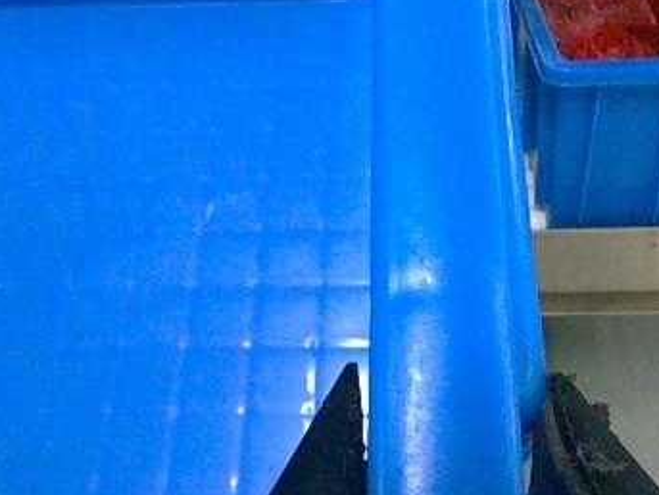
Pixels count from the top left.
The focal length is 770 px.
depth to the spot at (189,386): 9.7 in
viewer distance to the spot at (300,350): 9.8 in
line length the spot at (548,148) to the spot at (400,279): 23.4 in
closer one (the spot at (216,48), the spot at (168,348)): the spot at (168,348)
